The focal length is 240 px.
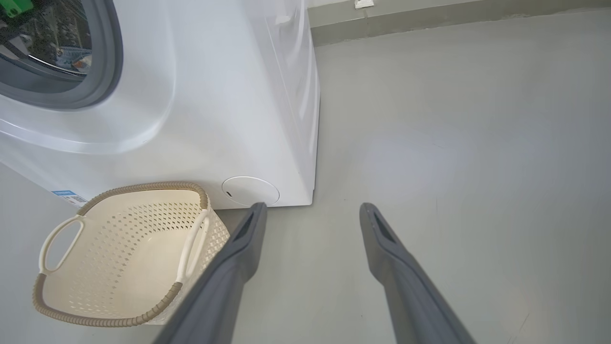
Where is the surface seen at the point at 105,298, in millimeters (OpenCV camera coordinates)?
(-371, 233, 414)

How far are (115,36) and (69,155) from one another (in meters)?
0.260

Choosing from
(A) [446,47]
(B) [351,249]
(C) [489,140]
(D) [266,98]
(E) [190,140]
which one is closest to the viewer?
(D) [266,98]

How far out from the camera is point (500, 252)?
0.348 meters

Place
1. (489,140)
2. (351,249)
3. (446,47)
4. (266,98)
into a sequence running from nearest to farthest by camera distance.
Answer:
(266,98) < (351,249) < (489,140) < (446,47)

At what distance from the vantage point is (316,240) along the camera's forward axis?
42.2cm

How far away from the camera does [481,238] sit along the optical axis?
1.202 feet

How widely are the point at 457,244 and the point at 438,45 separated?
0.655 meters

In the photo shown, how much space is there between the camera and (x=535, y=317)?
0.289 meters

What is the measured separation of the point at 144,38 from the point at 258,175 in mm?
226

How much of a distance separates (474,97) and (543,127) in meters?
0.159

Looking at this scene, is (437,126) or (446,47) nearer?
(437,126)

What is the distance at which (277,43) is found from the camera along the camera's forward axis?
0.883ft

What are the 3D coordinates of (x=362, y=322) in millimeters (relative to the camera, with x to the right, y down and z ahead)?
(80, 213, 328)

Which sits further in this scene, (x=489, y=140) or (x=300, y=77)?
(x=489, y=140)

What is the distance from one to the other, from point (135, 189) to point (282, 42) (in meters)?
0.367

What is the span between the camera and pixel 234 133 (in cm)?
31.1

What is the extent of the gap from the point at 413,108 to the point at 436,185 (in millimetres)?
244

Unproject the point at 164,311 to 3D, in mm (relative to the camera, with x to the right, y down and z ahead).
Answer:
(-165, 163, 267)

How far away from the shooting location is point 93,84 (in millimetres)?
281

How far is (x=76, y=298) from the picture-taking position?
367mm

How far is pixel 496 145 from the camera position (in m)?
0.471

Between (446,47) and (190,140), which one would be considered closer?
(190,140)
